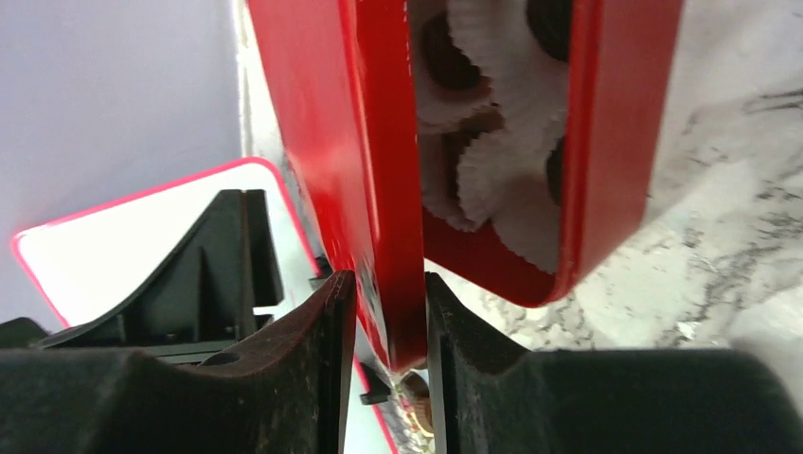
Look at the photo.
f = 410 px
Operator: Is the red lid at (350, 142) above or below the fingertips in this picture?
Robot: above
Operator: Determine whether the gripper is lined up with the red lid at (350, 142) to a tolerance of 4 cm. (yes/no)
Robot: no
